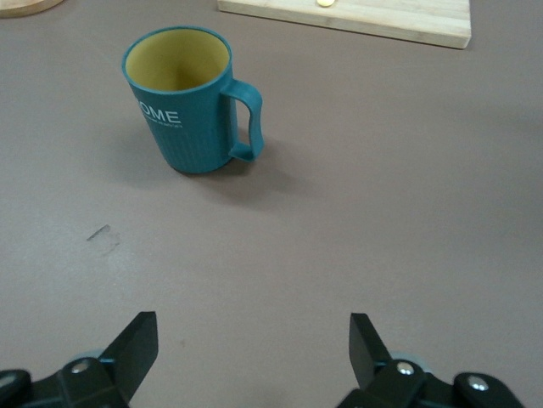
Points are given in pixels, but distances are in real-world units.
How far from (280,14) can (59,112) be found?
0.978 feet

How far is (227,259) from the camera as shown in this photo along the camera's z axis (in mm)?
266

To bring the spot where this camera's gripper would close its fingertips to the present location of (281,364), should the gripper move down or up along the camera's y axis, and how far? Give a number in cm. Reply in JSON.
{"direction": "down", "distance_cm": 4.5}

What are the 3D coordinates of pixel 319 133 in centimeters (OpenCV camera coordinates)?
(4.6, -7.6, 33.8)

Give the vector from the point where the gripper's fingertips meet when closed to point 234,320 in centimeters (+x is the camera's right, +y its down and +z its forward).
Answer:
(-1.9, 2.0, 7.7)

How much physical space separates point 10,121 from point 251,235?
0.293 metres

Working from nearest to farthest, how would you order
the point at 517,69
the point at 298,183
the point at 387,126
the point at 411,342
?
1. the point at 411,342
2. the point at 298,183
3. the point at 387,126
4. the point at 517,69

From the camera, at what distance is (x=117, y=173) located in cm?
31.1

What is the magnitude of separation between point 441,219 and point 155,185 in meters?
0.258

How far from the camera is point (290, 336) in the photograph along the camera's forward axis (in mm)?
235

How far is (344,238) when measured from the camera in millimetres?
275

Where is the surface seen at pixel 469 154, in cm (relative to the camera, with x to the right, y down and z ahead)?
(19.4, -5.3, 32.4)

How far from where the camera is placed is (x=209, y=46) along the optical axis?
0.271 m

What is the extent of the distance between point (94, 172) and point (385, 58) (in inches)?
13.97

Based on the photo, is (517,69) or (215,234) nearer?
(215,234)

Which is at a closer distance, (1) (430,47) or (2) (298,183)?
(2) (298,183)

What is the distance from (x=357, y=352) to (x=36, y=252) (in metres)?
0.268

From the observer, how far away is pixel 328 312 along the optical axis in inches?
9.60

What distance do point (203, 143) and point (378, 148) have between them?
0.172 m

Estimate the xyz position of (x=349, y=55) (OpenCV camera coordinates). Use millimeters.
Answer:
(93, -188, 404)

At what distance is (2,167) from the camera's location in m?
0.314

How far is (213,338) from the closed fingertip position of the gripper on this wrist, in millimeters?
83

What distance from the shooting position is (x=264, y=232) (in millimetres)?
279

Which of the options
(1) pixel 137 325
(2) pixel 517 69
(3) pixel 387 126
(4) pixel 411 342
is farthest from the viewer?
(2) pixel 517 69

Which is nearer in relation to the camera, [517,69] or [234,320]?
[234,320]

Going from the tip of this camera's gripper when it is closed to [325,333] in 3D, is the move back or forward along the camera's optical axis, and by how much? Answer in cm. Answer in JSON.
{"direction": "forward", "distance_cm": 7.2}

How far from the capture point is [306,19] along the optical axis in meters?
0.433
